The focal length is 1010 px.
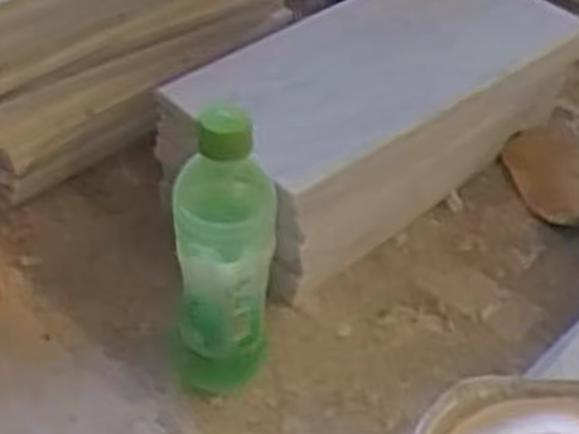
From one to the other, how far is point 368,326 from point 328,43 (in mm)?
209

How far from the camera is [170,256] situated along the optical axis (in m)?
0.758

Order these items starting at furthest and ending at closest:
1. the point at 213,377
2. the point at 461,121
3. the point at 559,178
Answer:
the point at 559,178
the point at 461,121
the point at 213,377

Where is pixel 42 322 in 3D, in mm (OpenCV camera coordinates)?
(-175, 75, 706)

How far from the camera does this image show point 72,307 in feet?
2.406

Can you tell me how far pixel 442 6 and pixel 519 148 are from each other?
13.5 centimetres

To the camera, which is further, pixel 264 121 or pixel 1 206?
pixel 1 206

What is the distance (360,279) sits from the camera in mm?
761

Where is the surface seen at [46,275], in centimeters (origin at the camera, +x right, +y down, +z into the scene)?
(-18.4, 4.5, 75.3)

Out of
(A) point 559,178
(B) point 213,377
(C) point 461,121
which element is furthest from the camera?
(A) point 559,178

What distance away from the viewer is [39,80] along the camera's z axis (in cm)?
72.5

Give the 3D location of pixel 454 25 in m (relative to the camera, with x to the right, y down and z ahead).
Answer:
(0.123, -0.143, 0.779)

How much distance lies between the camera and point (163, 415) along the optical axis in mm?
655

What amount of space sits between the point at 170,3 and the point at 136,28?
0.035 m

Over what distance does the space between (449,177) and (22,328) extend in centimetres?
34.3

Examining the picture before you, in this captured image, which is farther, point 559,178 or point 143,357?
point 559,178

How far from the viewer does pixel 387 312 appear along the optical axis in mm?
734

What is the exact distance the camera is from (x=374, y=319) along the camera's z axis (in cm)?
73.1

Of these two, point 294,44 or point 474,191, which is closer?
point 294,44

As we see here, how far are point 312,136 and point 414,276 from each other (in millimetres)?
142

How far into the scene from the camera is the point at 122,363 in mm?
689

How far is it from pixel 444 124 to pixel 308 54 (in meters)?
0.110

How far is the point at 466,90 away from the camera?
72.1 cm
